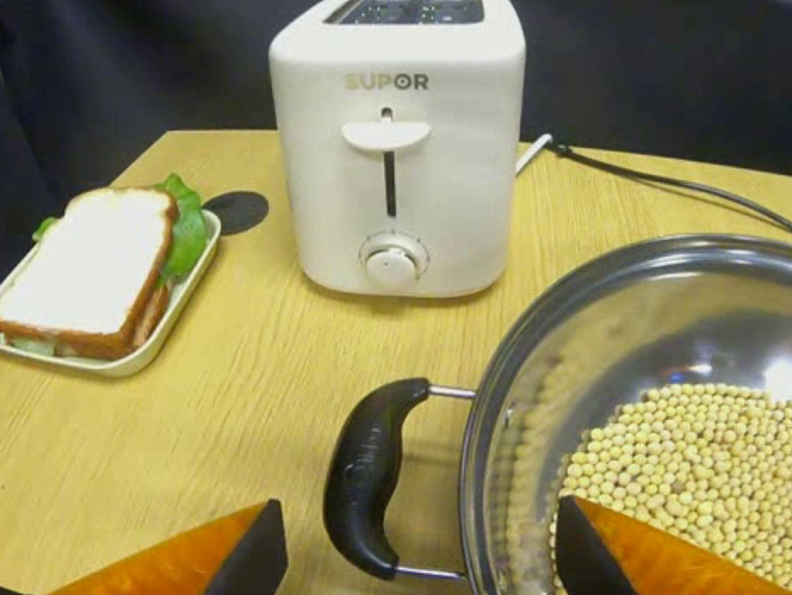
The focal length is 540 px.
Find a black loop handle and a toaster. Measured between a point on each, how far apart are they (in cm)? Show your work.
Black loop handle: pixel (361, 541), depth ~ 13.4 cm
Toaster: pixel (398, 56), depth ~ 20.7 cm
Gap in the image plane ~ 18.8 cm
Depth gap = 20.7 - 13.4 = 7.3 cm
Straight-line distance = sqrt(gap in the image plane**2 + depth gap**2) = sqrt(18.8**2 + 7.3**2) = 20.2 cm
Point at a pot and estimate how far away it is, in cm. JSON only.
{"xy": [701, 306], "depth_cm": 24.5}
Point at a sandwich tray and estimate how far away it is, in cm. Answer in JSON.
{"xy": [135, 362], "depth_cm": 24.6}
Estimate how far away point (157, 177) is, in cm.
41.3
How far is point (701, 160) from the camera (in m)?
0.566
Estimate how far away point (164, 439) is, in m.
0.225
